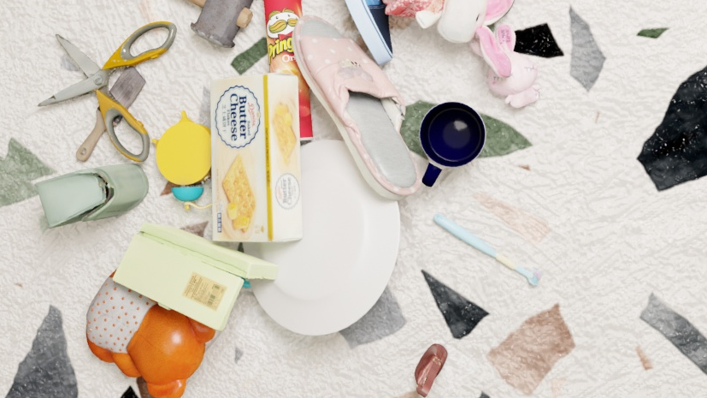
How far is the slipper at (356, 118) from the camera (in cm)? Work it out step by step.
Opposite edges: (307, 15), (414, 193)
Physical span across the line of sight ≈ 25.5 cm
Apparent span = sqrt((414 - 307)^2 + (193 - 15)^2) = 208 px
Focal length ≈ 780 px
Distance = focal length * physical span / apparent span = 780 * 25.5 / 208 = 95.6 cm
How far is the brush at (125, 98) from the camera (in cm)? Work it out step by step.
Opposite edges: (137, 71), (78, 160)
Physical span across the line of sight ≈ 14.9 cm
Apparent span = sqrt((137 - 78)^2 + (160 - 71)^2) = 107 px
Distance = focal length * physical span / apparent span = 780 * 14.9 / 107 = 108.6 cm
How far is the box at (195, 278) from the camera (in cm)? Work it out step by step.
Opposite edges: (143, 223), (270, 280)
Physical span across the line of sight ≈ 17.3 cm
Apparent span = sqrt((270 - 143)^2 + (280 - 223)^2) = 139 px
Distance = focal length * physical span / apparent span = 780 * 17.3 / 139 = 97.1 cm
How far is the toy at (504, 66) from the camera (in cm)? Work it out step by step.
Opposite edges: (482, 26), (521, 108)
Physical span across the line of sight ≈ 11.6 cm
Apparent span = sqrt((521 - 482)^2 + (108 - 26)^2) = 91 px
Distance = focal length * physical span / apparent span = 780 * 11.6 / 91 = 99.4 cm
